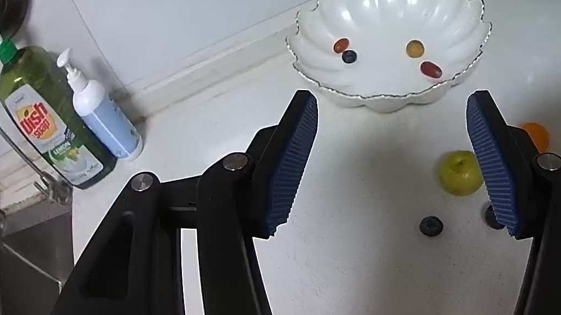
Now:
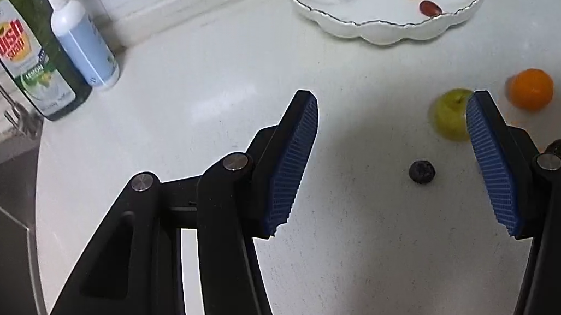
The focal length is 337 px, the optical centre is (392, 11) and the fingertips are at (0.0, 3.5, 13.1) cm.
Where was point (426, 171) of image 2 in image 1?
[434, 226]
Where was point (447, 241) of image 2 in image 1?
[456, 283]
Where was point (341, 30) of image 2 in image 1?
[347, 100]
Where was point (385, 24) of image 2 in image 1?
[389, 97]
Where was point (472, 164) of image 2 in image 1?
[476, 213]
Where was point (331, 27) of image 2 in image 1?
[338, 100]
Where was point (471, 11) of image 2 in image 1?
[469, 71]
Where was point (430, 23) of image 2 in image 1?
[432, 90]
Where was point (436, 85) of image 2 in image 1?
[439, 146]
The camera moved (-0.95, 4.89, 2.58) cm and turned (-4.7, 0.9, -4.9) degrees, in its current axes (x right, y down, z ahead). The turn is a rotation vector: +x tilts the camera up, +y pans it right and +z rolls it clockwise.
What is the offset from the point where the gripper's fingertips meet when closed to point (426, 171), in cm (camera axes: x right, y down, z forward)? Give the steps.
In image 1: (434, 226)
Lens distortion: too large to triangulate
Depth by eye ≈ 26.2 cm
Right of the camera ≈ 2.9 cm
Down from the camera ≈ 13.6 cm
From the fingertips = (right, down, depth) − fingertips = (2.9, 13.6, 26.2) − (0.0, 3.5, 13.1) = (2.9, 10.1, 13.1) cm
Would closing now pinch that exact spot? no
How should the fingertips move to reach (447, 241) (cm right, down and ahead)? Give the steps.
In image 1: (456, 283)
Lens distortion: too large to triangulate
Depth by eye ≈ 22.2 cm
Right of the camera ≈ 4.4 cm
Down from the camera ≈ 18.5 cm
From the fingertips = (right, down, depth) − fingertips = (4.4, 18.5, 22.2) − (0.0, 3.5, 13.1) = (4.4, 15.0, 9.1) cm
Would closing now pinch that exact spot? no
